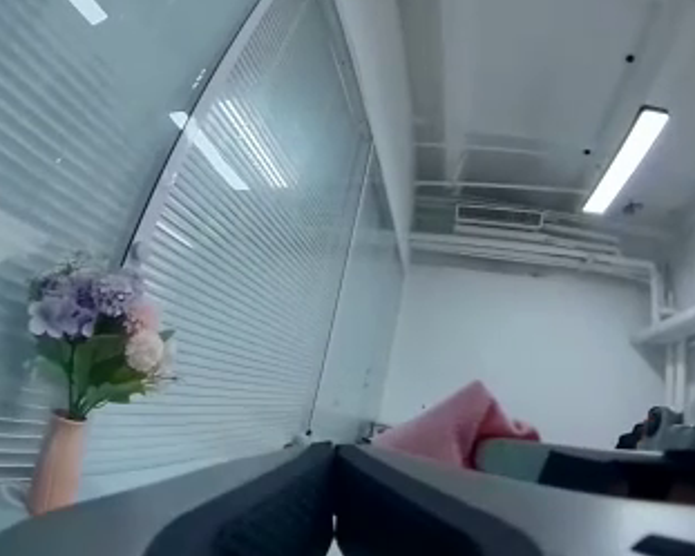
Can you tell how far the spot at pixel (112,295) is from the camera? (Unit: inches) 12.2 inches
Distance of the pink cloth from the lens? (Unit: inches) 7.4 inches
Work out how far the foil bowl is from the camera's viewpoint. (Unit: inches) not in view
